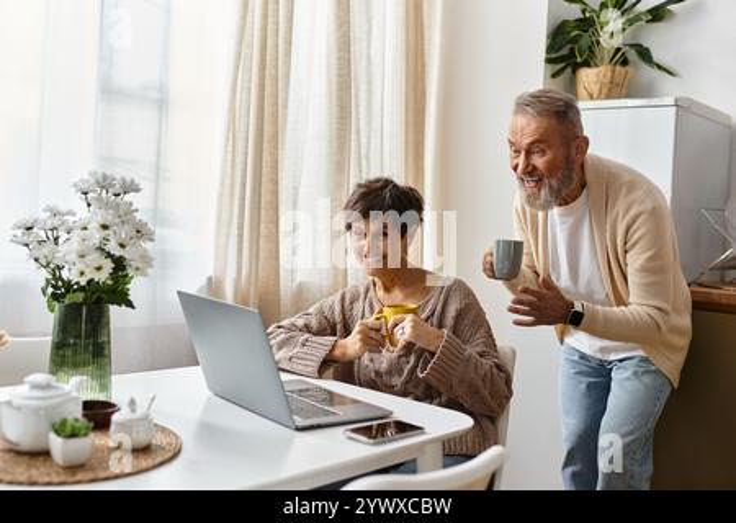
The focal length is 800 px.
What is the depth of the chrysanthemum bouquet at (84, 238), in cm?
145.7
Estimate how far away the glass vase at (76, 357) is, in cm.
145.7
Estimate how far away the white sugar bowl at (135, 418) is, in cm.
126.0
